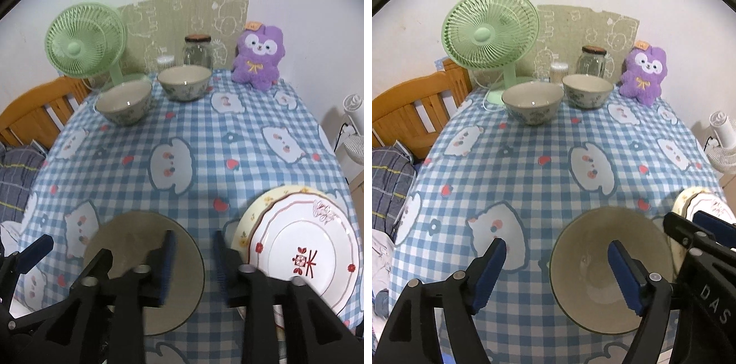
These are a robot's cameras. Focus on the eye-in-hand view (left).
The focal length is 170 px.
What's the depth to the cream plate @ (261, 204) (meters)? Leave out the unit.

0.197

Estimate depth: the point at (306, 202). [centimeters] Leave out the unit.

18.3

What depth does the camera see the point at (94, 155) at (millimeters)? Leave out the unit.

331

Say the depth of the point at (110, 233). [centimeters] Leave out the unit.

16.8

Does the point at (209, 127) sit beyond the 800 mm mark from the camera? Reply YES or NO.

NO

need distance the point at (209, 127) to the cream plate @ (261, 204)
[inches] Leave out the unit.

7.8

